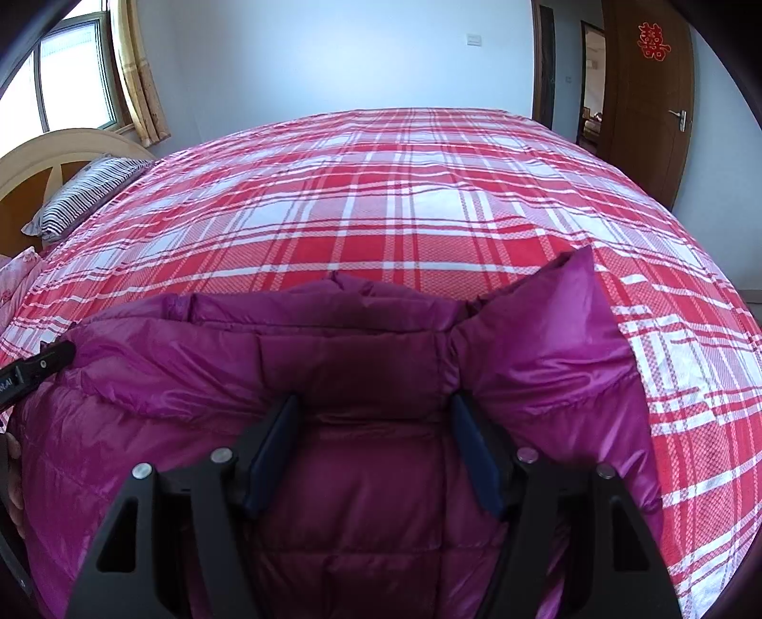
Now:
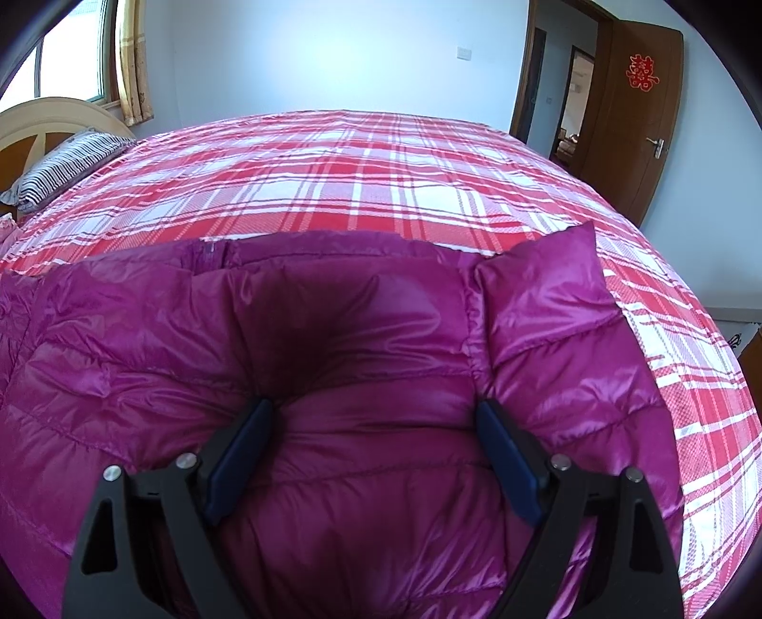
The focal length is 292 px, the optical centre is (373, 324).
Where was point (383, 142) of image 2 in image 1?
[390, 142]
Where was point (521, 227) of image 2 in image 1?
[534, 231]
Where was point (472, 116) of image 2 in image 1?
[491, 104]
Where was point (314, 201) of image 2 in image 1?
[302, 224]
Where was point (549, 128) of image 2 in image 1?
[573, 109]
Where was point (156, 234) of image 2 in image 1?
[156, 271]
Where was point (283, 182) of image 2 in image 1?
[275, 203]
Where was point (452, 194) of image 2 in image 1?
[455, 198]
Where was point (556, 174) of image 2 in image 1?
[579, 159]
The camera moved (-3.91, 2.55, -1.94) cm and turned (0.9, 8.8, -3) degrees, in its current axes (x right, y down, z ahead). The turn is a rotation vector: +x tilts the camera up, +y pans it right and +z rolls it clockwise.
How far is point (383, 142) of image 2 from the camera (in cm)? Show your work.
In image 1: (390, 142)
Lens distortion: too large to triangulate
Estimated depth ~ 44.5 cm
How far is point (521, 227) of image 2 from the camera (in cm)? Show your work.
In image 1: (534, 231)
Lens distortion: too large to triangulate
Estimated depth ~ 24.9 cm
